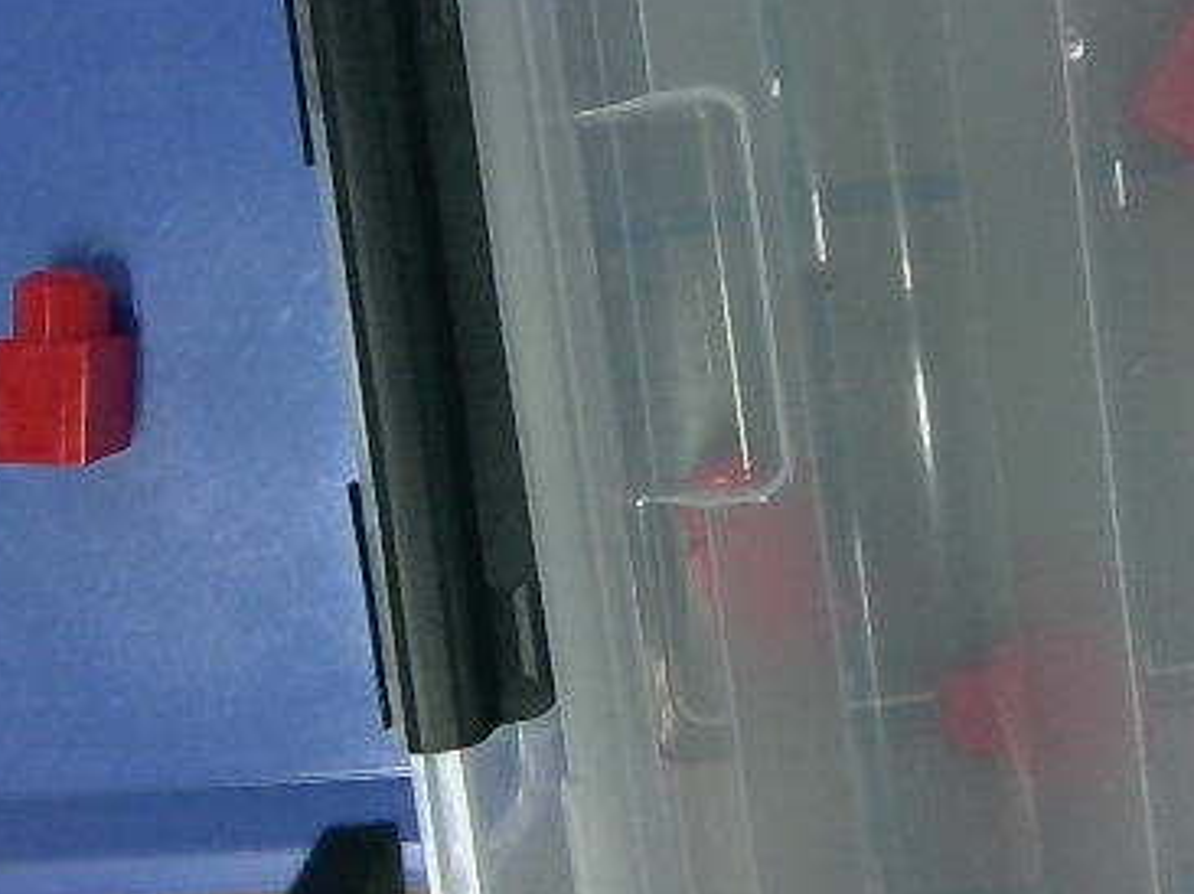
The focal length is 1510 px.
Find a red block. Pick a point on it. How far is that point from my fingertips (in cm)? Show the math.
Where the fingertips would meet: at (856, 848), depth ≈ 16.0 cm
Red block: at (60, 380), depth ≈ 44.9 cm
Ahead = object depth − fingertip depth = 44.9 − 16.0 = 28.9 cm
Right of the fingertips ≈ -21.4 cm
Down from the fingertips ≈ -3.6 cm
Total distance = √(ahead² + right² + down²) = √(28.9² + (-21.4)² + (-3.6)²) = 36.1 cm
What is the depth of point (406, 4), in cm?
29.9
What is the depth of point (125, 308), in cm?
47.3
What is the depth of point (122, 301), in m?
0.472
